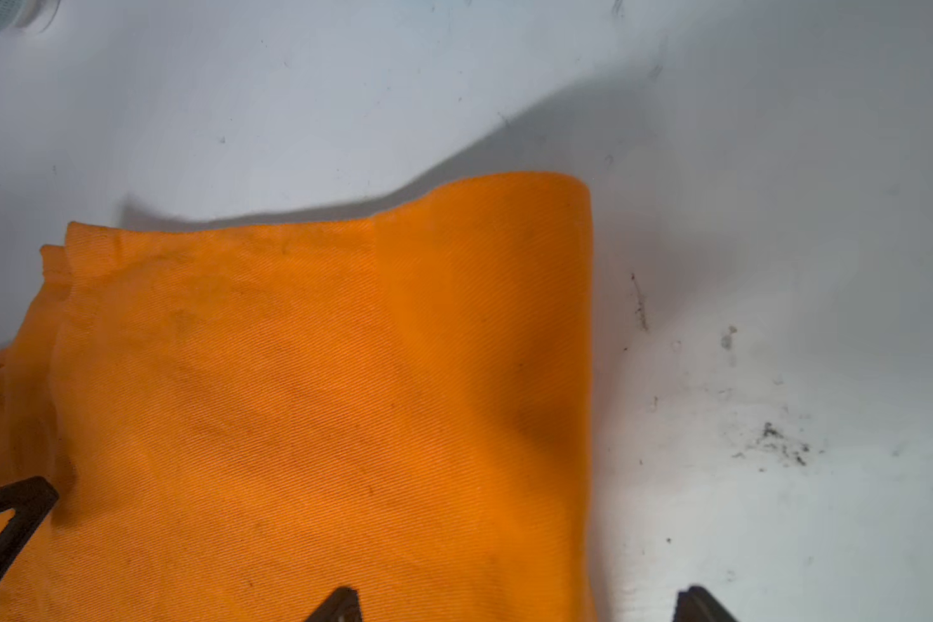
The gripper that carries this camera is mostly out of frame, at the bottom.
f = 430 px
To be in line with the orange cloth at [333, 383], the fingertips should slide 8.2cm to the left.
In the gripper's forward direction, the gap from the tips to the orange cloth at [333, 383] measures 10.3cm.
